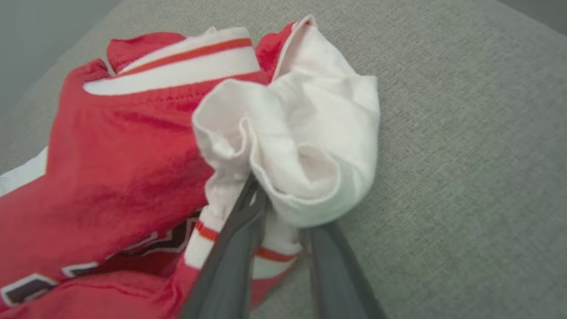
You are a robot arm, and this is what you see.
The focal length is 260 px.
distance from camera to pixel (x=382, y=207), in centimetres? 14.4cm
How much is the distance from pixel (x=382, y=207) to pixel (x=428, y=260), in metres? 0.034m
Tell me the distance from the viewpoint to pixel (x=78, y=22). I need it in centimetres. 43.7cm
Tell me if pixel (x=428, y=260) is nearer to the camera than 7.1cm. no
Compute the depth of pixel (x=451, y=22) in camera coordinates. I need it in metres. 0.170m
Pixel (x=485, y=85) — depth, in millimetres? 155mm
